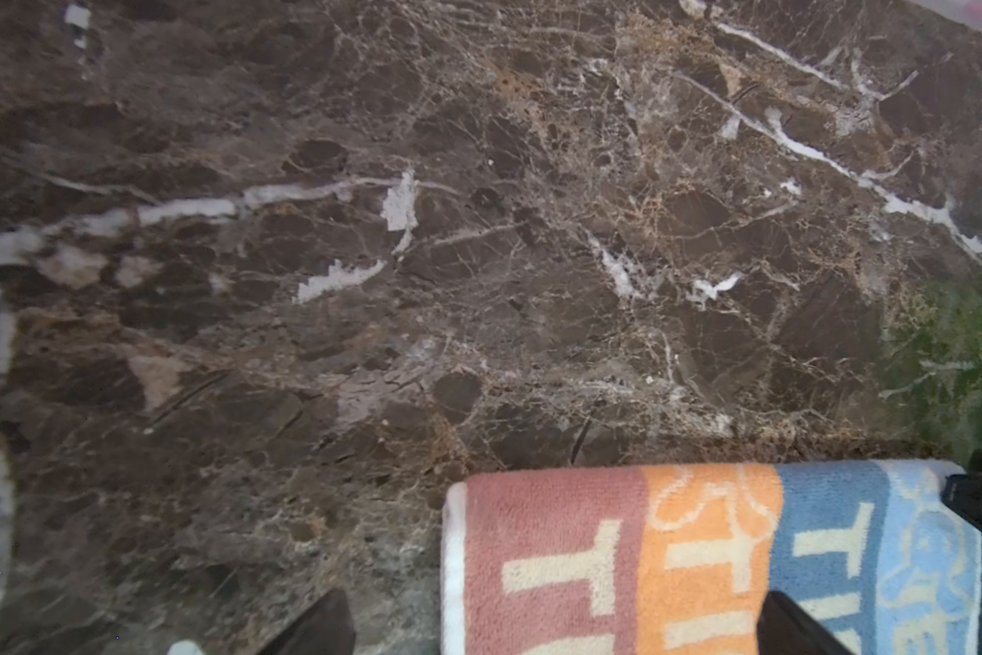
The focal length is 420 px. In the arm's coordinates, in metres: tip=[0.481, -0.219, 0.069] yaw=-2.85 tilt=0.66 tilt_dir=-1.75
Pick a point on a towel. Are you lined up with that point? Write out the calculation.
Towel: at (610, 574)
Where the gripper would land if lowered vertically: (499, 559)
Error right in the image ≈ 0.043 m
Error up in the image ≈ -0.011 m
Image right, in the arm's axes = (cos(yaw), sin(yaw)) = (cos(-2.85), sin(-2.85)) = (-0.958, -0.287)
Image up, in the arm's axes = (-sin(yaw), cos(yaw)) = (0.287, -0.958)
Move = error right × image right + error up × image up = 0.043 × (-0.958, -0.287) + (-0.011) × (0.287, -0.958) = (-0.044, -0.002) m
New position = tip + move = (0.481, -0.219) + (-0.044, -0.002) = (0.437, -0.221) m
Length of the move = √((-0.044)² + (-0.002)²) = 0.044 m
Lined up (within 0.02 m)? 0.044 ≥ 0.02, so no
